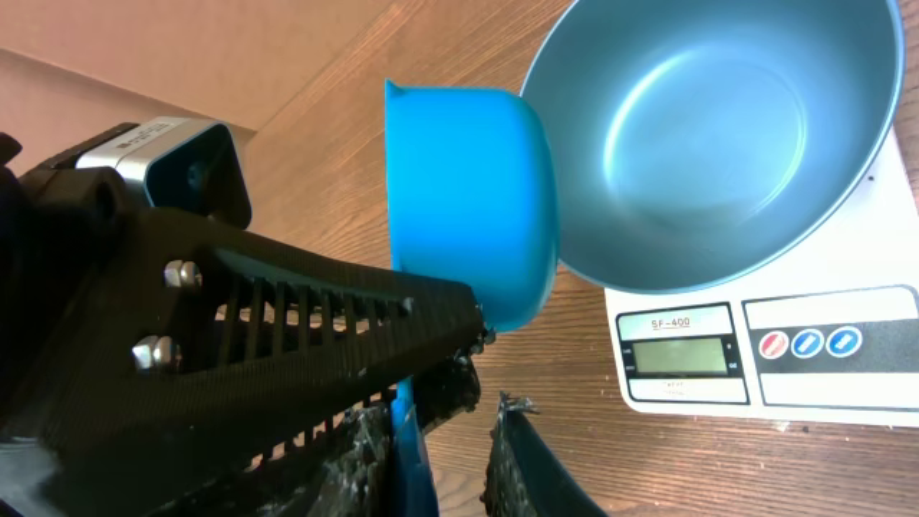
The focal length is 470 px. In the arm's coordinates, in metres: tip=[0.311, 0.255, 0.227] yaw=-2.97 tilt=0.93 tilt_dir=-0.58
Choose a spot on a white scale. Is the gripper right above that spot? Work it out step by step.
White scale: pixel (783, 345)
Going straight down, the gripper lands at: (744, 366)
Offset right in the image ≈ 0.019 m
Offset up in the image ≈ 0.012 m
Image right, in the arm's axes = (cos(yaw), sin(yaw)) = (cos(-2.97), sin(-2.97)) = (-0.985, -0.171)
Image up, in the arm's axes = (-sin(yaw), cos(yaw)) = (0.171, -0.985)
Move = offset right × image right + offset up × image up = 0.019 × (-0.985, -0.171) + 0.012 × (0.171, -0.985) = (-0.017, -0.015) m
Goal = tip + move = (0.311, 0.255) + (-0.017, -0.015) = (0.294, 0.240) m
Length of the move = √((-0.017)² + (-0.015)²) = 0.023 m
Lined up (within 0.02 m)? 0.023 ≥ 0.02, so no
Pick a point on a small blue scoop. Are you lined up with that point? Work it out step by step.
Small blue scoop: pixel (470, 180)
Going straight down, the gripper lands at: (744, 366)
Offset right in the image ≈ -0.015 m
Offset up in the image ≈ 0.059 m
Image right, in the arm's axes = (cos(yaw), sin(yaw)) = (cos(-2.97), sin(-2.97)) = (-0.985, -0.171)
Image up, in the arm's axes = (-sin(yaw), cos(yaw)) = (0.171, -0.985)
Move = offset right × image right + offset up × image up = -0.015 × (-0.985, -0.171) + 0.059 × (0.171, -0.985) = (0.025, -0.056) m
Goal = tip + move = (0.311, 0.255) + (0.025, -0.056) = (0.336, 0.199) m
Length of the move = √(0.025² + (-0.056)²) = 0.061 m
Lined up (within 0.02 m)? 0.061 ≥ 0.02, so no
